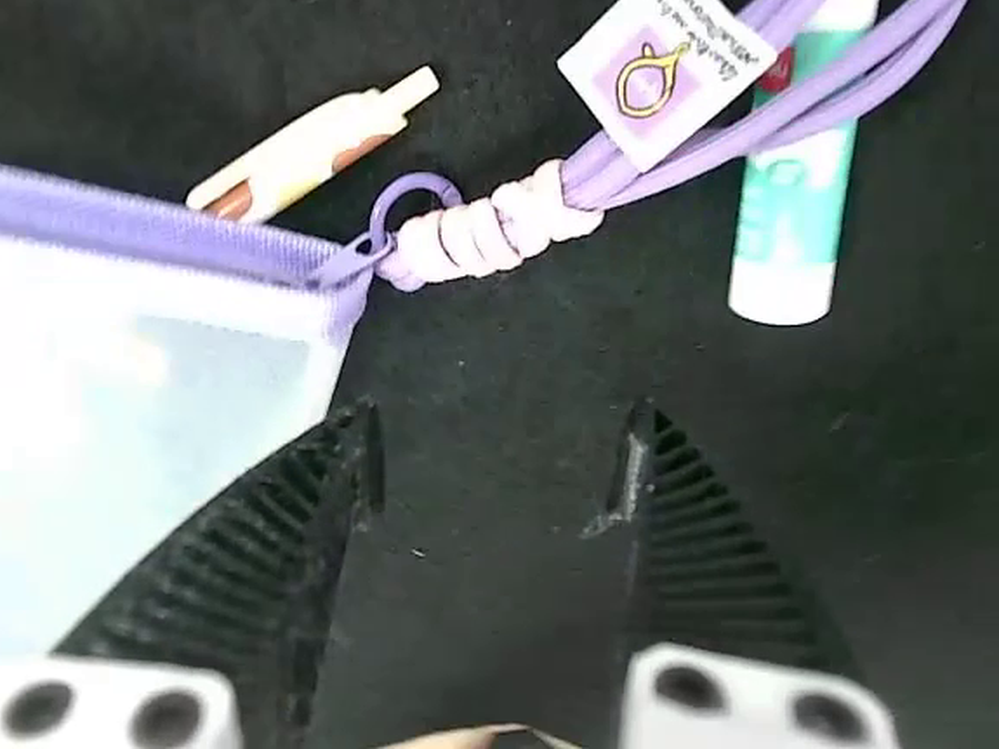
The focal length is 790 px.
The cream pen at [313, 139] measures 14 millimetres across.
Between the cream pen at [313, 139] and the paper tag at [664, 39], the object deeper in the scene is the cream pen.
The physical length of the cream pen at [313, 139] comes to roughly 57 millimetres.
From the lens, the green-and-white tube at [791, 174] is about 164 millimetres away.
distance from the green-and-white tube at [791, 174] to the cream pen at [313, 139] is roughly 101 millimetres
